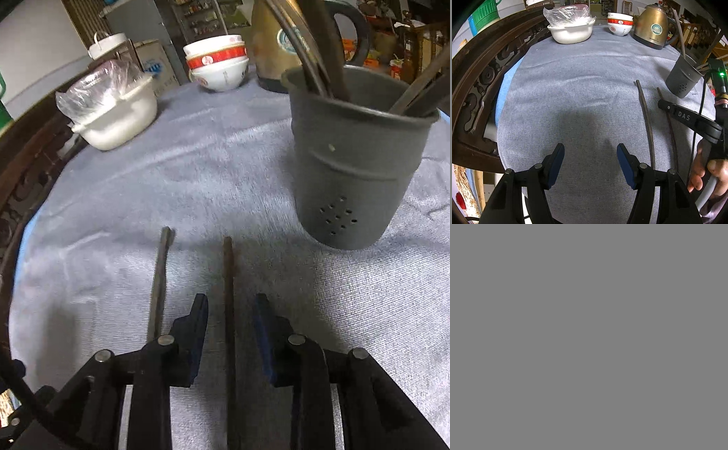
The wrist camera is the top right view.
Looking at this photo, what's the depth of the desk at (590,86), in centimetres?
21.0

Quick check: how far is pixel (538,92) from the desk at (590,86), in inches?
4.4

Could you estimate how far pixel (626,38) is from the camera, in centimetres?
35.0

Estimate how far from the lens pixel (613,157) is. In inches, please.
6.0

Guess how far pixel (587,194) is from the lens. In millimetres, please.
126

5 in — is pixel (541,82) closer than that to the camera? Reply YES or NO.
NO.

